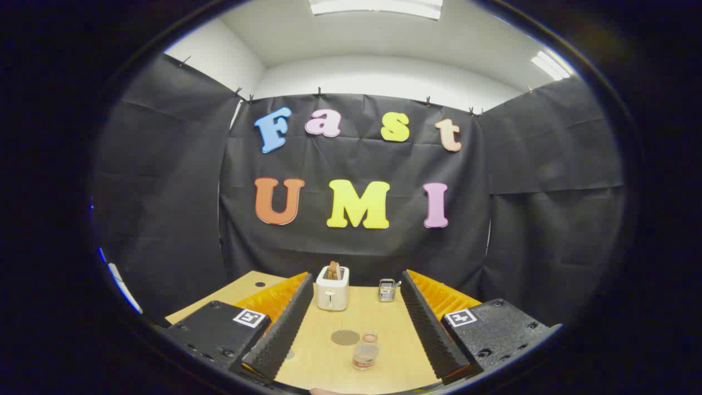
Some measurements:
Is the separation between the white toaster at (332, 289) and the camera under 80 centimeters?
Yep
